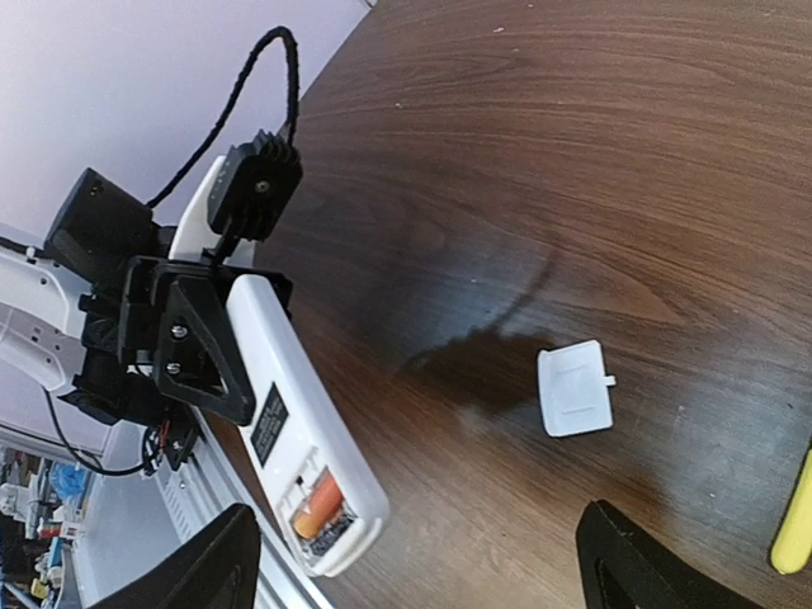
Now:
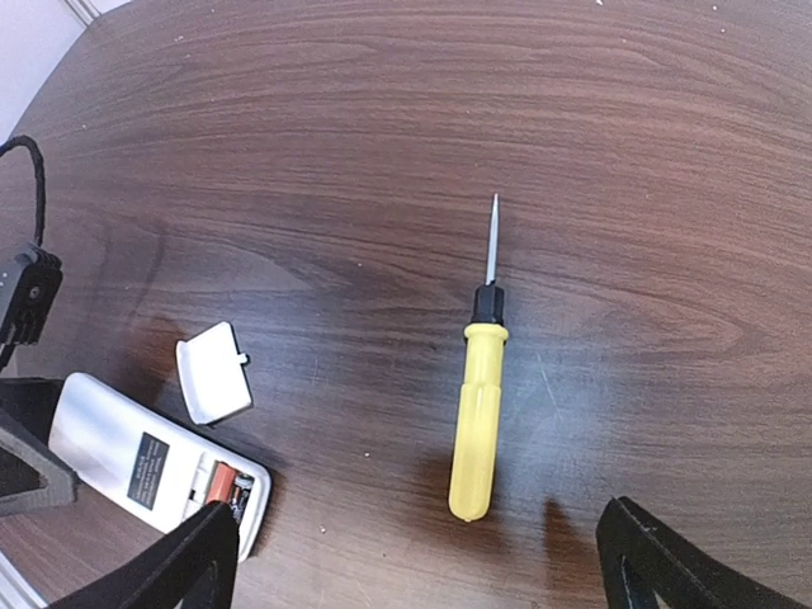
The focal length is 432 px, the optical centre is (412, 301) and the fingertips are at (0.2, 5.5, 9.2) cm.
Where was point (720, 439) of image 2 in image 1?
out of view
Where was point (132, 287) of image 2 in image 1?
[481, 282]
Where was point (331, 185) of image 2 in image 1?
[707, 223]
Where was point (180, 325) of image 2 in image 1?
[540, 333]
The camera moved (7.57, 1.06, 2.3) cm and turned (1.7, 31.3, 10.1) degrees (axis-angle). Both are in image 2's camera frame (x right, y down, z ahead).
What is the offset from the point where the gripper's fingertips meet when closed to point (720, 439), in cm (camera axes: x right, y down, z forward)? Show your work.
In image 1: out of view, so can't triangulate
Depth by eye: about 15.5 cm
Right of the camera: about 14.1 cm
Down from the camera: about 6.3 cm
From the fingertips = (right, down, depth) - fingertips = (14.1, 6.3, 15.5) - (0.2, 5.5, 9.2) = (13.9, 0.8, 6.3) cm
Between the fingers? no
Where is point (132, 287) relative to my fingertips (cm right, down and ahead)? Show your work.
In image 1: (481, 282)
Lens distortion: too large to triangulate
Depth by eye: about 24.6 cm
Right of the camera: about -18.6 cm
Down from the camera: about -1.0 cm
From the fingertips = (right, down, depth) - fingertips = (-18.6, -1.0, 24.6) - (0.2, 5.5, 9.2) = (-18.8, -6.5, 15.4) cm
Between the fingers? no
